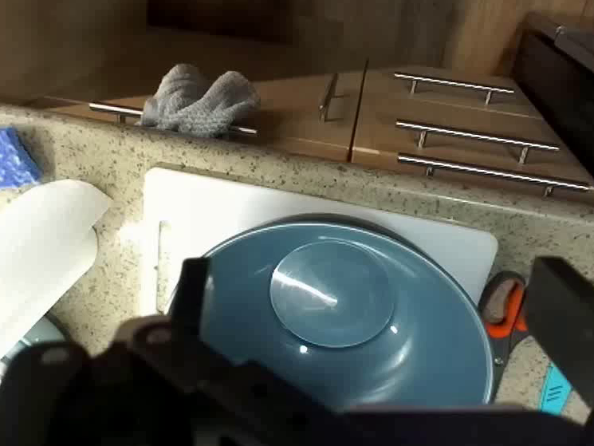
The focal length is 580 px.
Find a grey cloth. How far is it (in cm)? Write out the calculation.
Position in the image: (194, 107)
Edges: (154, 94), (252, 110)
Span in pixels = √((252 − 154)² + (110 − 94)²) = 99 px
Physical span ≈ 11.6 cm
Depth = focal length × physical span / span in pixels = 580 × 11.6 / 99 = 68.0 cm
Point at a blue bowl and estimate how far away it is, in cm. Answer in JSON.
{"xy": [333, 306], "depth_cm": 63.6}
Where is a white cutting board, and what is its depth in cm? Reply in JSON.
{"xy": [202, 209], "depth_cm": 62.3}
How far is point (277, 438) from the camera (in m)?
0.082
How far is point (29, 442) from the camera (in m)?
0.086
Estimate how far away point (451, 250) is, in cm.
58.6
